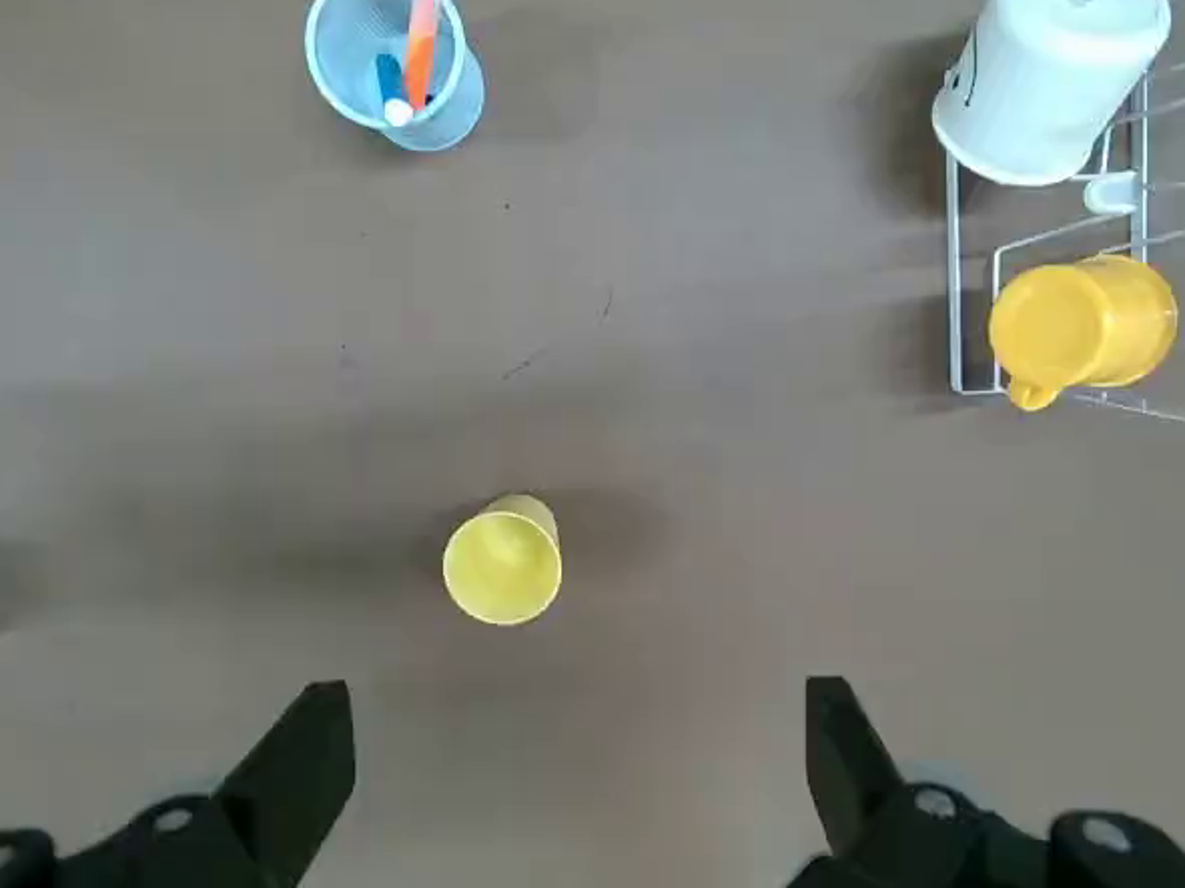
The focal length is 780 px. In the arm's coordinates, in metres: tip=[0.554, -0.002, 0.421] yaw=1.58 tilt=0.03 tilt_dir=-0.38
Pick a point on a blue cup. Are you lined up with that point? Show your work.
Blue cup: pixel (359, 15)
Where the gripper would land: (624, 405)
Gap right in the image ≈ -0.154 m
Gap up in the image ≈ 0.245 m
Image right, in the arm's axes = (cos(yaw), sin(yaw)) = (cos(1.58), sin(1.58)) = (-0.009, 1.000)
Image up, in the arm's axes = (-sin(yaw), cos(yaw)) = (-1.000, -0.009)
Move = gap right * image right + gap up * image up = -0.154 * (-0.009, 1.000) + 0.245 * (-1.000, -0.009) = (-0.244, -0.156) m
Target = tip + move = (0.554, -0.002) + (-0.244, -0.156) = (0.310, -0.158) m
Distance to move = sqrt((-0.244)^2 + (-0.156)^2) = 0.290 m
Lined up (within 0.02 m)? 0.290 >= 0.02, so no
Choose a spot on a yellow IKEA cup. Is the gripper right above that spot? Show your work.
Yellow IKEA cup: pixel (1091, 321)
Where the gripper would land: (624, 405)
Gap right in the image ≈ 0.242 m
Gap up in the image ≈ 0.064 m
Image right, in the arm's axes = (cos(yaw), sin(yaw)) = (cos(1.58), sin(1.58)) = (-0.009, 1.000)
Image up, in the arm's axes = (-sin(yaw), cos(yaw)) = (-1.000, -0.009)
Move = gap right * image right + gap up * image up = 0.242 * (-0.009, 1.000) + 0.064 * (-1.000, -0.009) = (-0.066, 0.241) m
Target = tip + move = (0.554, -0.002) + (-0.066, 0.241) = (0.488, 0.239) m
Distance to move = sqrt((-0.066)^2 + 0.241^2) = 0.250 m
Lined up (within 0.02 m)? 0.250 >= 0.02, so no
